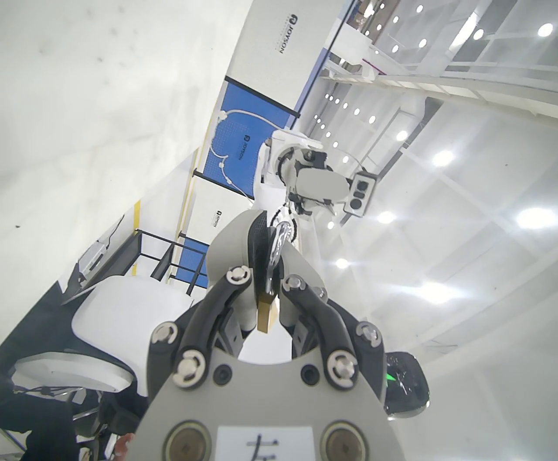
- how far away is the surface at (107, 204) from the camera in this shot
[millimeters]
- Somewhere near 283 mm.
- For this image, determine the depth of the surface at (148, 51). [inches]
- Approximately 8.2 in.
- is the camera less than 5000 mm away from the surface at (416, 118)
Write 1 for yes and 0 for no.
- 0
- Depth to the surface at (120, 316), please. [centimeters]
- Roughly 41.1 cm from the viewpoint.
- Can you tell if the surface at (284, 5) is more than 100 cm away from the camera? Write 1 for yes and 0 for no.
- 1
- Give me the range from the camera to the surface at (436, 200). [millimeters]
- Its depth is about 6465 mm.
